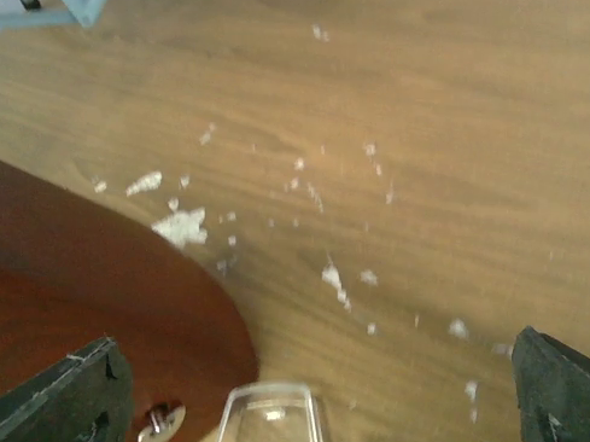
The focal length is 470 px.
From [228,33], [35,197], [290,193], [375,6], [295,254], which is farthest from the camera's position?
[228,33]

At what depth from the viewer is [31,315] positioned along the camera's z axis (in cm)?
13.9

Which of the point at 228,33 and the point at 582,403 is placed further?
the point at 228,33

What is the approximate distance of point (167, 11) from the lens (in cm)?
47.6

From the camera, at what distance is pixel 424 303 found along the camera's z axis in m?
0.217

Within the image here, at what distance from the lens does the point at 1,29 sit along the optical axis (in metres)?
0.599

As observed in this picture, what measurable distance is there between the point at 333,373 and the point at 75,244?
120 millimetres

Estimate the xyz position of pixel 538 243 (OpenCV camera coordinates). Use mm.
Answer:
(114, 10, 214)

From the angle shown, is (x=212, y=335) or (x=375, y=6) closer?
(x=212, y=335)

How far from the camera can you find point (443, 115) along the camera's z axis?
0.909 ft

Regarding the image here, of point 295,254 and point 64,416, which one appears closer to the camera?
point 64,416

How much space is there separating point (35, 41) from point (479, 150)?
0.515m

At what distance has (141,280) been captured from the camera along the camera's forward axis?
0.593 feet

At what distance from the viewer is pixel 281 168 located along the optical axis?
296 mm

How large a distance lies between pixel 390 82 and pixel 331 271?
5.57 inches

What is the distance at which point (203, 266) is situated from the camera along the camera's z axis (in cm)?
27.3

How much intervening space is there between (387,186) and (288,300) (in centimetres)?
8.3

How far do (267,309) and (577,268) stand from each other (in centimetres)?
14.7

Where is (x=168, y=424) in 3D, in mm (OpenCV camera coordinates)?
(-50, 80, 192)

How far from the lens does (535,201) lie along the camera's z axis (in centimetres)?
22.7

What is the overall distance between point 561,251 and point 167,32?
1.296ft

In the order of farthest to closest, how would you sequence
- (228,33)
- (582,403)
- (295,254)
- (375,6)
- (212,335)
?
1. (228,33)
2. (375,6)
3. (295,254)
4. (212,335)
5. (582,403)

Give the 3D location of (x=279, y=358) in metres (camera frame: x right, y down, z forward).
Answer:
(-0.007, 0.064, 0.226)
